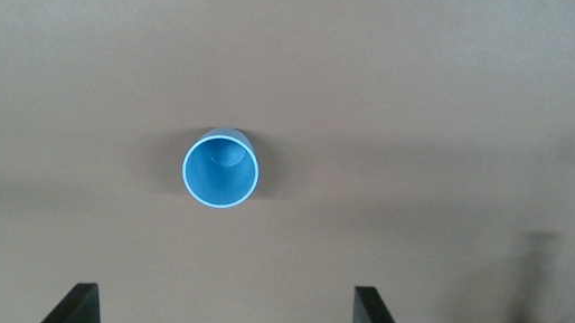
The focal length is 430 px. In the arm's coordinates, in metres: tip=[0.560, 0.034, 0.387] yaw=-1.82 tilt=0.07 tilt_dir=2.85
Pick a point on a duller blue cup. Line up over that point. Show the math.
Duller blue cup: pixel (219, 170)
Where the gripper would land: (247, 138)
Gap right in the image ~ -0.036 m
Gap up in the image ~ -0.049 m
Image right, in the arm's axes = (cos(yaw), sin(yaw)) = (cos(-1.82), sin(-1.82)) = (-0.247, -0.969)
Image up, in the arm's axes = (-sin(yaw), cos(yaw)) = (0.969, -0.247)
Move = gap right * image right + gap up * image up = -0.036 * (-0.247, -0.969) + (-0.049) * (0.969, -0.247) = (-0.039, 0.047) m
New position = tip + move = (0.560, 0.034) + (-0.039, 0.047) = (0.521, 0.081) m
Distance to move = sqrt((-0.039)**2 + 0.047**2) = 0.061 m
Already lined up (within 0.02 m)? 0.061 >= 0.02, so no
